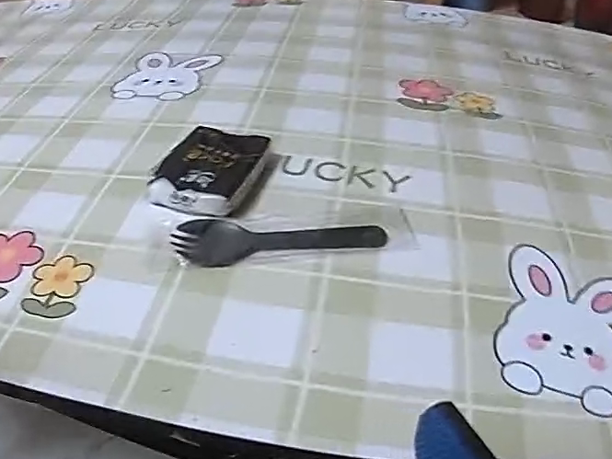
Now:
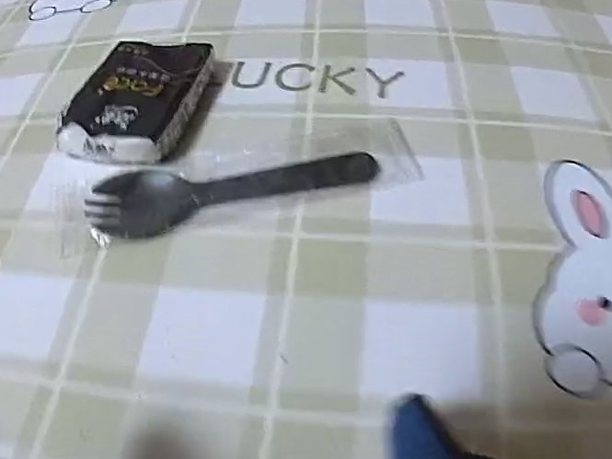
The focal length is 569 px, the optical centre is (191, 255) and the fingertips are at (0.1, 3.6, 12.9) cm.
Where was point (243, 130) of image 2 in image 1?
[289, 203]
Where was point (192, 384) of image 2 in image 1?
[247, 363]
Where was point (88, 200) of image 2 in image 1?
[173, 235]
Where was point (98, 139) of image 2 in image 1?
[184, 192]
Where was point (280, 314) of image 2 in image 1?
[312, 323]
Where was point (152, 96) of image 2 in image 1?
[225, 167]
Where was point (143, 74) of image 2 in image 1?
[218, 151]
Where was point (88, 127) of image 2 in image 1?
[175, 182]
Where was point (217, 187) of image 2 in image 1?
[270, 237]
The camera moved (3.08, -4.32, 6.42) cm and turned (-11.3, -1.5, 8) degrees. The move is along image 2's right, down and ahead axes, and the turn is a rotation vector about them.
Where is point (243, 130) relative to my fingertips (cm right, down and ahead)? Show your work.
Match in image 1: (289, 203)
Lens distortion: small
Without the rotation = (289, 203) rotated by (11.3, 1.5, -8) degrees = (292, 71)
Disparity in y = 71 - 130 = -59 px
Pixels from centre = 71 - 255 = -184 px
Depth = (focal length * move down - pixels from centre * move ahead) / disparity = (569 * (-4.32) - (-184) * 6.42) / (-59) = (-2458.08 - (-1181.28)) / (-59) = -1276.8 / (-59) = 21.6 cm
Right of the camera = (x - centre x) * depth / focal length = (243 - 191) * 21.6 / 569 = 2.0 cm
Down from the camera = (y - centre y) * depth / focal length = (130 - 255) * 21.6 / 569 = -4.7 cm
Offset = (right, down, depth) - fingertips = (2.0, -4.7, 21.6) - (0.1, 3.6, 12.9) = (1.9, -8.3, 8.7) cm
Between the fingers? no
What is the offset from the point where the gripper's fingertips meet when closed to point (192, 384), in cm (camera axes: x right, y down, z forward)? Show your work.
Match in image 1: (247, 363)
Lens distortion: small
Without the rotation = (247, 363) rotated by (11.3, 1.5, -8) degrees = (268, 240)
Disparity in y = 240 - 384 = -144 px
Pixels from centre = 240 - 255 = -15 px
Depth = (focal length * move down - pixels from centre * move ahead) / disparity = (569 * (-4.32) - (-15) * 6.42) / (-144) = (-2458.08 - (-96.3)) / (-144) = -2361.78 / (-144) = 16.4 cm
Right of the camera = (x - centre x) * depth / focal length = (192 - 191) * 16.4 / 569 = 0.0 cm
Down from the camera = (y - centre y) * depth / focal length = (384 - 255) * 16.4 / 569 = 3.7 cm
Offset = (right, down, depth) - fingertips = (0.0, 3.7, 16.4) - (0.1, 3.6, 12.9) = (-0.1, 0.1, 3.5) cm
Between the fingers? no
